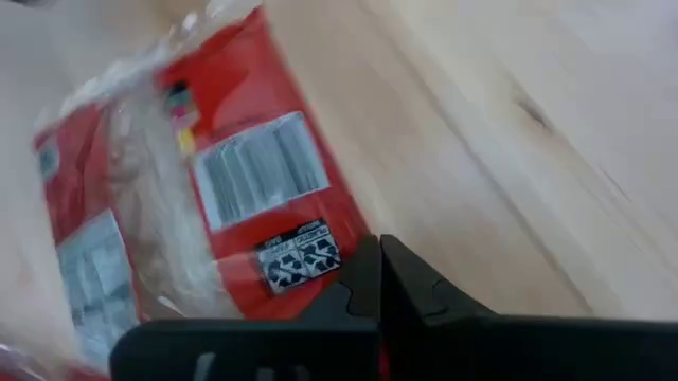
does the camera sit more than 5cm from the bag at pixel [234, 180] -> Yes.
depth from camera for the printed barcode at pixel [263, 171]
Report lengths in centimetres. Tell me briefly. -> 11.6cm.
Compare the depth of the surface at [85, 72] and the surface at [639, 289]. Which is farther? Answer in a sentence. -> I'd go with the surface at [85, 72].
What distance separates the surface at [503, 122] from the camera (centimetres)? Answer in a sentence. -> The surface at [503, 122] sits about 11.6cm away.
Any idea how far the surface at [52, 350] is from the printed barcode at pixel [263, 171] (centimetres)? Answer in a sentence. -> I get 10.3cm.
